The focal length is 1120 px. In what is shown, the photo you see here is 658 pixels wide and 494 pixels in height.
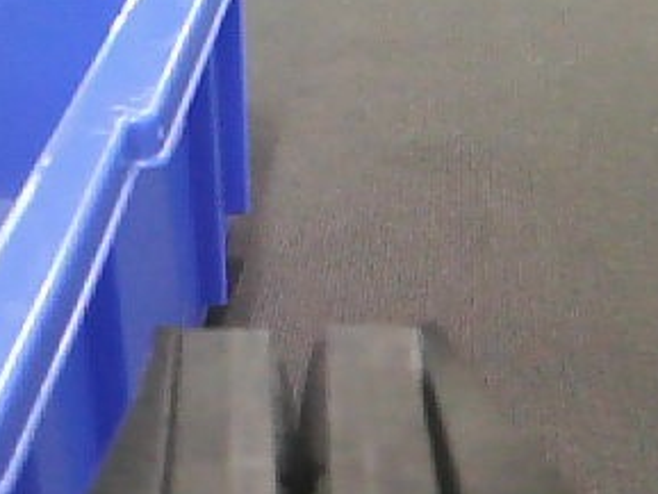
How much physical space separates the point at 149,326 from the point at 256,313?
148 millimetres

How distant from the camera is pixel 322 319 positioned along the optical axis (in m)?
0.48

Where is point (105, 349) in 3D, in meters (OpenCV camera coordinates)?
(-0.057, 0.026, 0.290)

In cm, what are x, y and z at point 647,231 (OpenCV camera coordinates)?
(14.6, -0.8, 52.9)

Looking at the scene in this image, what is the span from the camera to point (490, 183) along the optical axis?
1.857ft

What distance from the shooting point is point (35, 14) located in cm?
48.8

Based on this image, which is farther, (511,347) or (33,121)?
(33,121)

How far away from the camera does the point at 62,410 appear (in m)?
0.26

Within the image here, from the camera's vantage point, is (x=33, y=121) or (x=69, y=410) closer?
(x=69, y=410)

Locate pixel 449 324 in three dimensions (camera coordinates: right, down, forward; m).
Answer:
(0.050, 0.031, 0.475)

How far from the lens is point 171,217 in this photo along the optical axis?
36.9 cm

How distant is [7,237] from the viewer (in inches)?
8.96

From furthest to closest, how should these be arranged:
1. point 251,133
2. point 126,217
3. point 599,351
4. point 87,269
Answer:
point 251,133, point 599,351, point 126,217, point 87,269

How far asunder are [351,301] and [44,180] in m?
0.26

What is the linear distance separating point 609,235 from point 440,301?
0.09m

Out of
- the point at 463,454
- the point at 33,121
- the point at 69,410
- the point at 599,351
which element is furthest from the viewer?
the point at 33,121

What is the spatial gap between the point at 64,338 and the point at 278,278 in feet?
0.93

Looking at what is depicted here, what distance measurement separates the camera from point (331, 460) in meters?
0.09

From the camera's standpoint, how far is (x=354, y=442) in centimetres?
9.6

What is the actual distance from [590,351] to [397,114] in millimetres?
211

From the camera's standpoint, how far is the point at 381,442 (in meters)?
0.10

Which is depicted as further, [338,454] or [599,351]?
[599,351]

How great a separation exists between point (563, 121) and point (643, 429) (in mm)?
231
